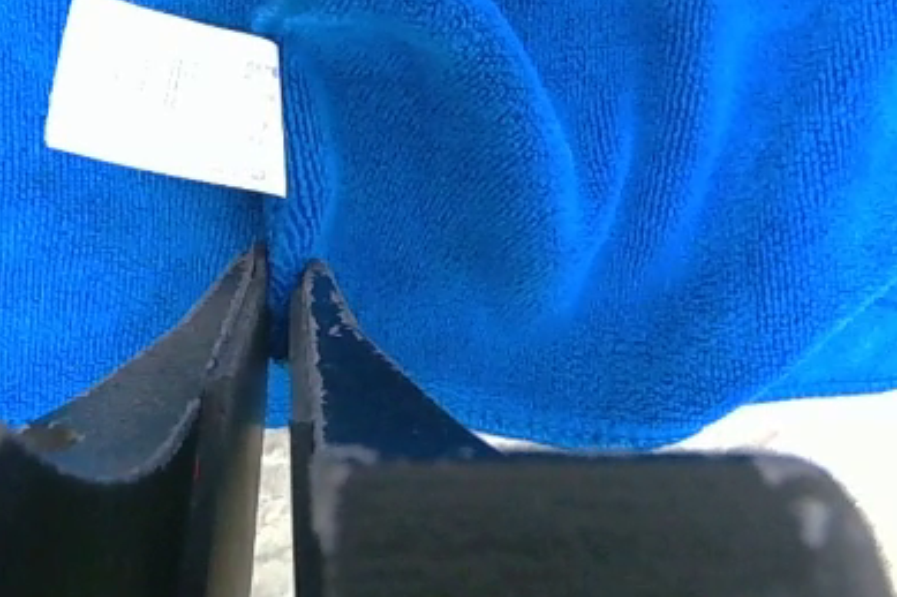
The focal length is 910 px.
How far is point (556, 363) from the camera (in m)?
0.179
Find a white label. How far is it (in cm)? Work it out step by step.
Pixel: (160, 93)
Edge pixels: (59, 64), (279, 115)
Size in pixels = √((279 − 59)² + (115 − 64)²) = 226 px
True size ≈ 3.7 cm
Depth = focal length × true size ÷ size in pixels = 910 × 3.7 ÷ 226 = 14.9 cm
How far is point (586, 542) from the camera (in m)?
0.031
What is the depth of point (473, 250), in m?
0.167
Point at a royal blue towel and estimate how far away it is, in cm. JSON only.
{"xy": [667, 35], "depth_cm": 16.3}
